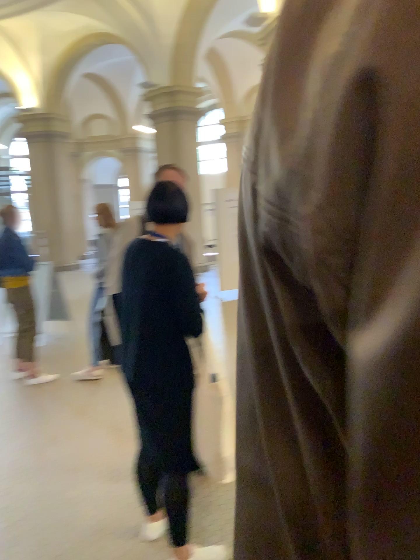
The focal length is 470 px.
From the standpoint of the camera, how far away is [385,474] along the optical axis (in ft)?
0.52

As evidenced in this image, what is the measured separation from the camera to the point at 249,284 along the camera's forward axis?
0.24 metres

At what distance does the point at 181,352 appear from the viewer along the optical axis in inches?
72.9

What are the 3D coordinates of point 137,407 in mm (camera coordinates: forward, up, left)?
(1938, -534, 303)

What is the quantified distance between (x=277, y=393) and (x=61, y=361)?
16.6 feet

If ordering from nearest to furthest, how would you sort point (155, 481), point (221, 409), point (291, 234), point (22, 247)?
1. point (291, 234)
2. point (221, 409)
3. point (155, 481)
4. point (22, 247)

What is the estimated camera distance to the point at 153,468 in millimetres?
1990

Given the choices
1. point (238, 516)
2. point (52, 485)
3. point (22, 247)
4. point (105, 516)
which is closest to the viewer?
point (238, 516)

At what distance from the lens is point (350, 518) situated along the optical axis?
0.19 metres

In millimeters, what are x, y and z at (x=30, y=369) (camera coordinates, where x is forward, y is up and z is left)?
(4426, -866, 1710)

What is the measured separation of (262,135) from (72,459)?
122 inches

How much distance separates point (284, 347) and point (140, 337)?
5.48 feet

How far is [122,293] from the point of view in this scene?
192 cm

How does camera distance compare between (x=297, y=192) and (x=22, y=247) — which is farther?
(x=22, y=247)

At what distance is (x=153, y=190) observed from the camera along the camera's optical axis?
1.90m

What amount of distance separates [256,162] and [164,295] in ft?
5.22

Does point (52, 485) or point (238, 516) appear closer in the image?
point (238, 516)

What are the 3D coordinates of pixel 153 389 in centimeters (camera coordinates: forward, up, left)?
(186, -44, 23)

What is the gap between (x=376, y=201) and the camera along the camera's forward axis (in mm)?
167

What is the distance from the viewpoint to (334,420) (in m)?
0.19

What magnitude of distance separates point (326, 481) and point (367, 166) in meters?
0.14

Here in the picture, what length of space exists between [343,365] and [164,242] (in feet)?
5.53
